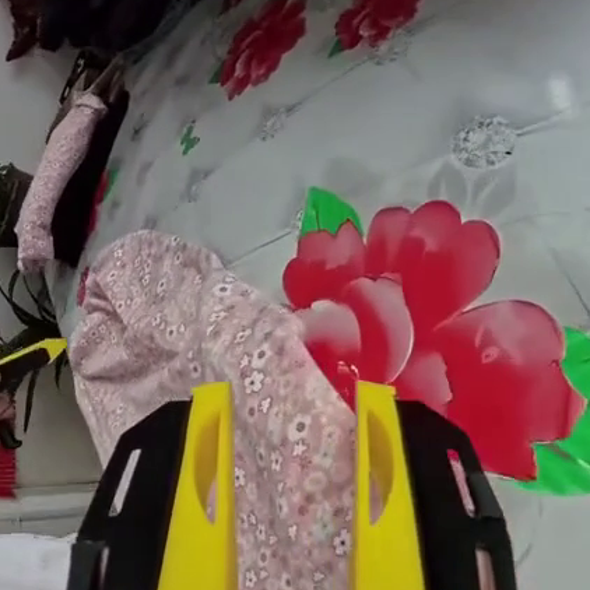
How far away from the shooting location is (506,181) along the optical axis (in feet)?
0.484

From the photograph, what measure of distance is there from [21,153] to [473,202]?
1299 millimetres

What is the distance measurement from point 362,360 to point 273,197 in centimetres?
13.3

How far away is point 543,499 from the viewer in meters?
0.105

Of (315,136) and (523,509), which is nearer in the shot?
(523,509)

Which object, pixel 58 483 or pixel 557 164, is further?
pixel 58 483

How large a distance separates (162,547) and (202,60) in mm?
502

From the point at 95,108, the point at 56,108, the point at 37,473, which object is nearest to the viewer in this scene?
the point at 95,108

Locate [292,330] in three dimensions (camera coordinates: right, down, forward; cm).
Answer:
(-0.1, 1.8, 20.3)

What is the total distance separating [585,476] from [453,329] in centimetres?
7.3

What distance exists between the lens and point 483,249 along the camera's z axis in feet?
0.487

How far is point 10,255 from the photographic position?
1.096 metres

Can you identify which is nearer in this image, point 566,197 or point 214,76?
point 566,197

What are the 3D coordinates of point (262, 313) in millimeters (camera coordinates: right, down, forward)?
(-18, 10, 220)

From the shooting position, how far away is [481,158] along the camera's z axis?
15.8cm

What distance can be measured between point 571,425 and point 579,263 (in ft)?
0.183

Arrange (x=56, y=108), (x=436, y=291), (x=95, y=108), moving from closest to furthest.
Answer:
1. (x=436, y=291)
2. (x=95, y=108)
3. (x=56, y=108)

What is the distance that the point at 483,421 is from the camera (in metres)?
0.129

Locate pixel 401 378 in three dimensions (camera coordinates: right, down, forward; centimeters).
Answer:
(4.6, 3.4, 15.9)

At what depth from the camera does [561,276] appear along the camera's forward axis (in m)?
0.124

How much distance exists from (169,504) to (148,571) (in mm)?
16

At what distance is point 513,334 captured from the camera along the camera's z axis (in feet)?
0.429

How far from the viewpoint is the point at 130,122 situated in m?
0.584
